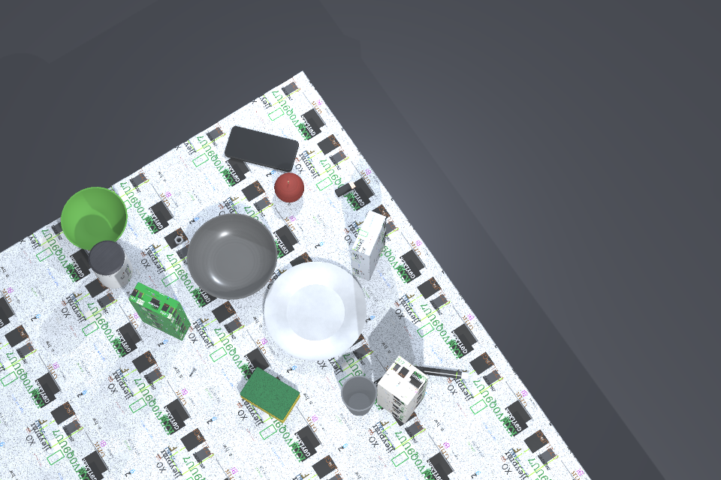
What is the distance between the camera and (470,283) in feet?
11.55

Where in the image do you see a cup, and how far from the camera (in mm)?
[359,394], 2819 mm

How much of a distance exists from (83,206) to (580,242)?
1308 millimetres

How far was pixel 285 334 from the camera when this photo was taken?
2850 mm

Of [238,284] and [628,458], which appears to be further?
[628,458]

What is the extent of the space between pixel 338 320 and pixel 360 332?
0.187ft

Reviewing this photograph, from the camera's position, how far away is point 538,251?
11.634 ft

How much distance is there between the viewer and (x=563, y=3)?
12.317 feet

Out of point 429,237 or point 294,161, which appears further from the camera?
point 429,237

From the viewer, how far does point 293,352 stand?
283.3 centimetres

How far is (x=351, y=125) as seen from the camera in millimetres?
3651

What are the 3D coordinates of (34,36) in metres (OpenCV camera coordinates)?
(-0.878, -0.549, 3.732)

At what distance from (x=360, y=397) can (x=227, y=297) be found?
0.34 metres

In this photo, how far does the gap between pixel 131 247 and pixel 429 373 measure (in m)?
0.68

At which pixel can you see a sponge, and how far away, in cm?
[269, 394], 278.7 cm

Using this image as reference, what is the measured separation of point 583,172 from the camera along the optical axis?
361.0 centimetres

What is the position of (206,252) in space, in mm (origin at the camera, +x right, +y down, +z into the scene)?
(-322, 26, 2905)

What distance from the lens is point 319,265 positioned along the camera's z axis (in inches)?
113.69

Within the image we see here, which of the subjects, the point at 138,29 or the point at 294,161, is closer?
the point at 294,161
